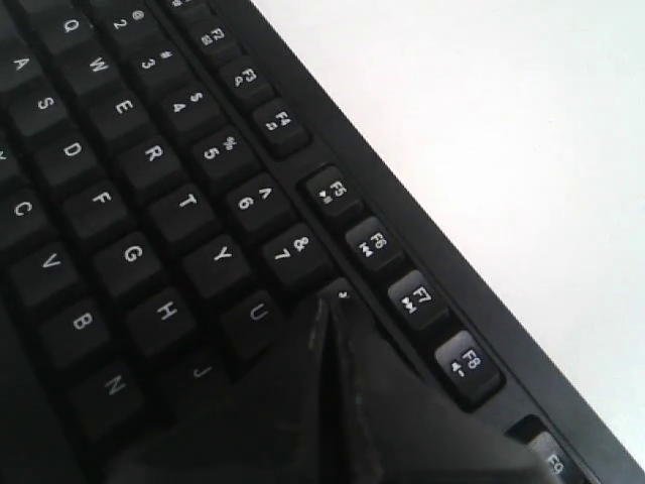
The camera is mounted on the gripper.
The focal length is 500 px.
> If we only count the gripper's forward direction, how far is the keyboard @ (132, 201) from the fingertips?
About 34 millimeters.
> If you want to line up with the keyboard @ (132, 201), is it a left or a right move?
Left.
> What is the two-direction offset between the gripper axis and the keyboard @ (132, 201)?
Left 55 millimeters, then up 30 millimeters.
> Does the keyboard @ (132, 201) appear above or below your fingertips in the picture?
Above.
